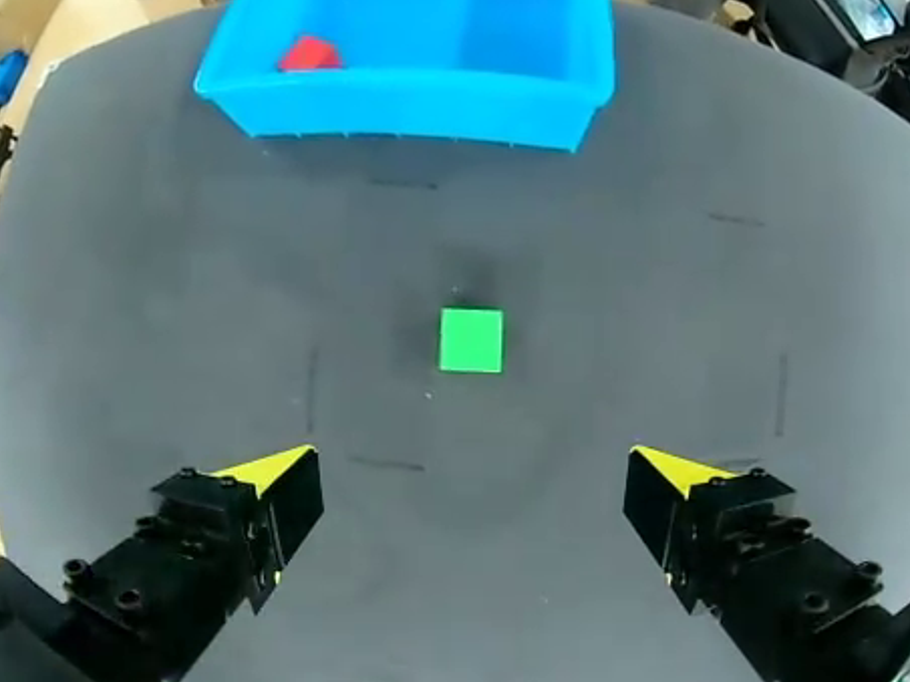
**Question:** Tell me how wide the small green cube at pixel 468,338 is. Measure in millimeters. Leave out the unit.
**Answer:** 30

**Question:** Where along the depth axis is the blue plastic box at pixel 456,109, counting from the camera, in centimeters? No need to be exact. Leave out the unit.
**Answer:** 21

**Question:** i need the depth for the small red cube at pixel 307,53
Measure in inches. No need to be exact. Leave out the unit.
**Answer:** 8

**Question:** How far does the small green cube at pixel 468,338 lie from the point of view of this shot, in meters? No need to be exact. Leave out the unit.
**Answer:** 0.20

